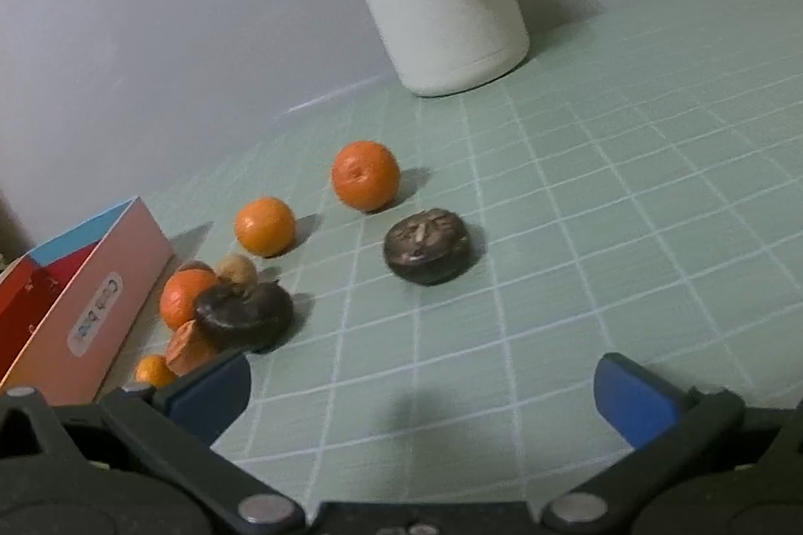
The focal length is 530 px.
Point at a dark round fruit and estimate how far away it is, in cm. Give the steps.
Location: (427, 246)
Endpoints: (385, 261), (469, 236)
Span in pixels = sqrt((469 - 385)^2 + (261 - 236)^2) = 88 px
True span: about 4.0 cm
Distance = focal length * true span / span in pixels = 530 * 4.0 / 88 = 24.1 cm
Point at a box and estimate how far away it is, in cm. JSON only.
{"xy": [55, 318], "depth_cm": 26.1}
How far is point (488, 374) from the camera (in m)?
0.187
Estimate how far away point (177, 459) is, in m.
0.066
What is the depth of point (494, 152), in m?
0.334
